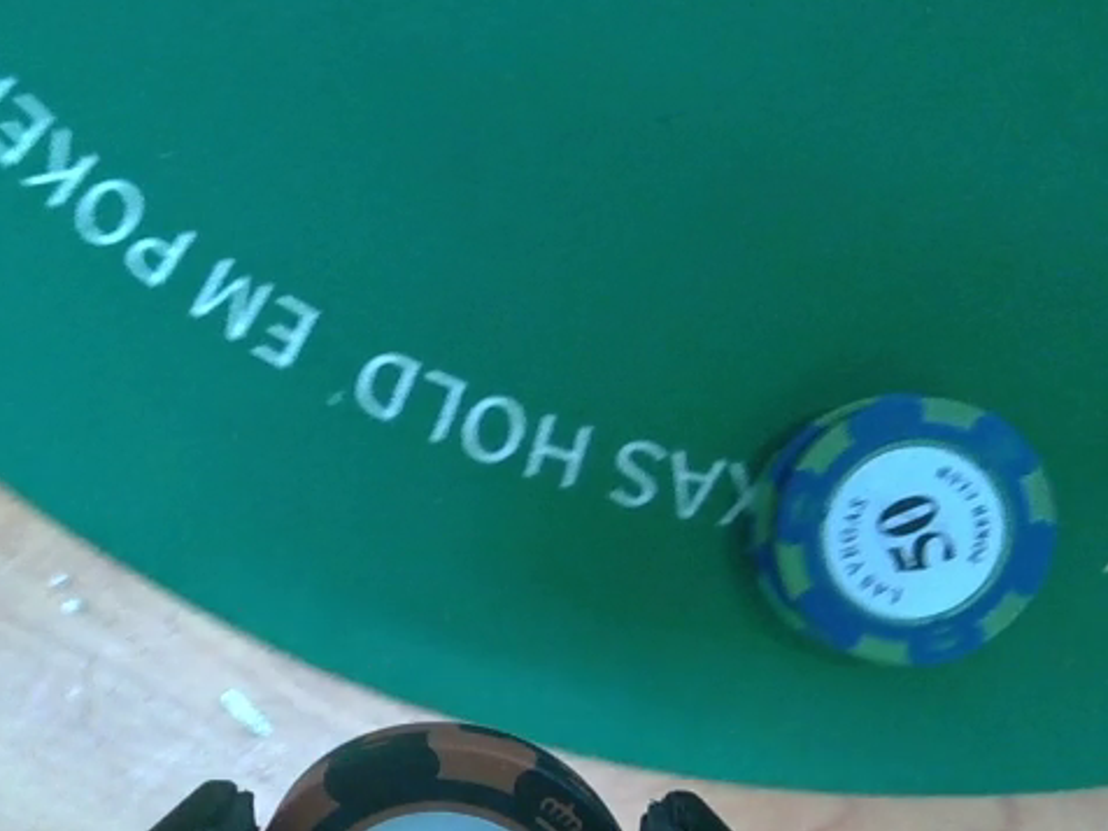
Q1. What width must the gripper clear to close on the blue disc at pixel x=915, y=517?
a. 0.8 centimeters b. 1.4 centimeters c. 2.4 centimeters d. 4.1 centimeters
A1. d. 4.1 centimeters

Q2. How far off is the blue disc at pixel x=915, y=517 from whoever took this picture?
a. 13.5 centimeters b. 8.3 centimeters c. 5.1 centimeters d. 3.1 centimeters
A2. a. 13.5 centimeters

